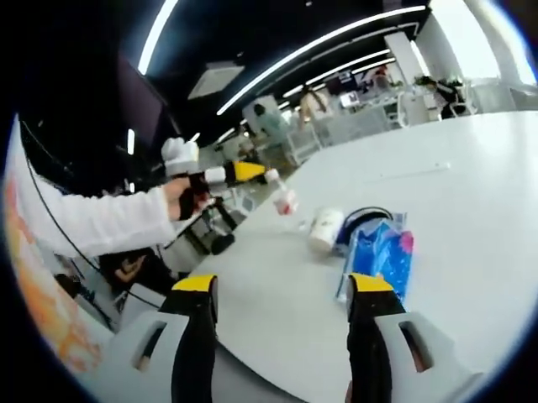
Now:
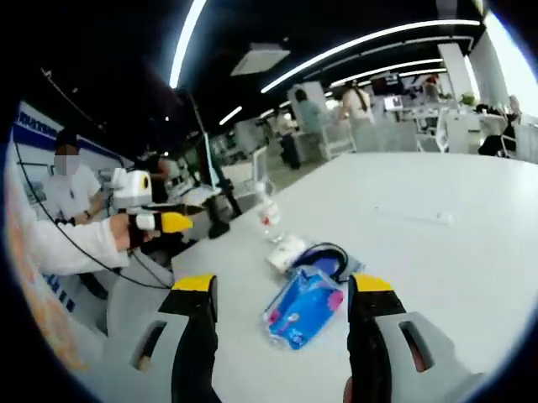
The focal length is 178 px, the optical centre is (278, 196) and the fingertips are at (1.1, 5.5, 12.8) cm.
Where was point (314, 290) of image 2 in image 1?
[384, 241]
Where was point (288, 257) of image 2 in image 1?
[333, 230]
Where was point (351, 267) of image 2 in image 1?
[395, 220]
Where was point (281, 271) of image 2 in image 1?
[330, 247]
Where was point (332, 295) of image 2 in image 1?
[401, 240]
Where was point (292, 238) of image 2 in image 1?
[330, 211]
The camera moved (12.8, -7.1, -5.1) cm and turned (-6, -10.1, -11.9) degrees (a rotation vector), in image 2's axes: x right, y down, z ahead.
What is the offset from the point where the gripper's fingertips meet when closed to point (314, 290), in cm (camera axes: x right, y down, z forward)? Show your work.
In image 1: (384, 241)
Lens distortion: too large to triangulate
Estimated depth ≈ 26.1 cm
Right of the camera ≈ 6.0 cm
Down from the camera ≈ 15.5 cm
From the fingertips = (right, down, depth) − fingertips = (6.0, 15.5, 26.1) − (1.1, 5.5, 12.8) = (4.9, 10.0, 13.3) cm
Between the fingers? no
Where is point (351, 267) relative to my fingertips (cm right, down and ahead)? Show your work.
In image 1: (395, 220)
Lens distortion: too large to triangulate
Estimated depth ≈ 31.6 cm
Right of the camera ≈ 14.7 cm
Down from the camera ≈ 14.3 cm
From the fingertips = (right, down, depth) − fingertips = (14.7, 14.3, 31.6) − (1.1, 5.5, 12.8) = (13.6, 8.8, 18.8) cm
Between the fingers? no
